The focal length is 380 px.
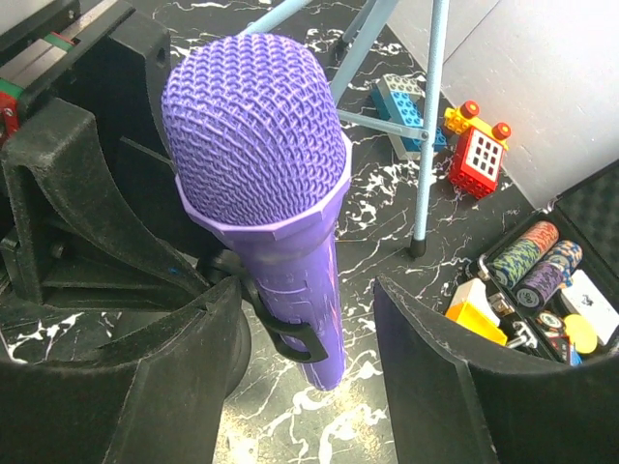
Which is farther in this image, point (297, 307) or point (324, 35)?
point (324, 35)

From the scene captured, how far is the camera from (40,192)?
10.4 cm

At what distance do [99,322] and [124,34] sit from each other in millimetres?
265

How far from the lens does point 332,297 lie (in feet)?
0.51

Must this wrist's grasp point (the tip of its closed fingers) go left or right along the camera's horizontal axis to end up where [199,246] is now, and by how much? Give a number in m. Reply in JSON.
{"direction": "left", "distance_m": 0.052}

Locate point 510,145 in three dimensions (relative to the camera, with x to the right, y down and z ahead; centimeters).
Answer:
(33.8, -15.3, 63.6)

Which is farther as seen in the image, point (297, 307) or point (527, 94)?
point (527, 94)

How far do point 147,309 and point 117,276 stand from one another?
0.092 feet

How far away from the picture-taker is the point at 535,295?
1.566 ft

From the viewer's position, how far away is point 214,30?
0.53 metres

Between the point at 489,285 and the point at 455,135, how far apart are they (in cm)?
29.1

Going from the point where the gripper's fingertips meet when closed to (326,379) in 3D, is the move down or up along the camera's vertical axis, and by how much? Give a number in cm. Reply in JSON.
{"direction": "down", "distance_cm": 6.6}

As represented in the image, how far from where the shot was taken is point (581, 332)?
0.50m

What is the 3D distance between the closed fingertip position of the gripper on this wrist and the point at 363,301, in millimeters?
283

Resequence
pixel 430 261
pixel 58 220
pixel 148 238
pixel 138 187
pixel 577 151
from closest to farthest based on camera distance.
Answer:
1. pixel 58 220
2. pixel 148 238
3. pixel 138 187
4. pixel 430 261
5. pixel 577 151

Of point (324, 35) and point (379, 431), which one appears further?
point (324, 35)

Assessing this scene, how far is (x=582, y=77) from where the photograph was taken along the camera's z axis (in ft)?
1.75

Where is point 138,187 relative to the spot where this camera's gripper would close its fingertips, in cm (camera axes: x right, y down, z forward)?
(-7.1, -4.0, 1.0)

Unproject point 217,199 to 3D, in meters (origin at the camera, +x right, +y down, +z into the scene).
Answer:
(-0.022, -0.009, 0.091)

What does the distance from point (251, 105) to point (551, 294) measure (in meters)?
0.53

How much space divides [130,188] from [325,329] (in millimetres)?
104

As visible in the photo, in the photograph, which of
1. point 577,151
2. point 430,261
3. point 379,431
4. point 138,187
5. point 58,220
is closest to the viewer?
point 58,220

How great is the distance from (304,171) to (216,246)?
0.10 metres

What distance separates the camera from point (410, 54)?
708 millimetres

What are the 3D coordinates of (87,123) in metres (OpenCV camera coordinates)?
(-0.057, -0.029, 0.096)

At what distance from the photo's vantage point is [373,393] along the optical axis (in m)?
0.38

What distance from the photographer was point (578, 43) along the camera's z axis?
523 mm
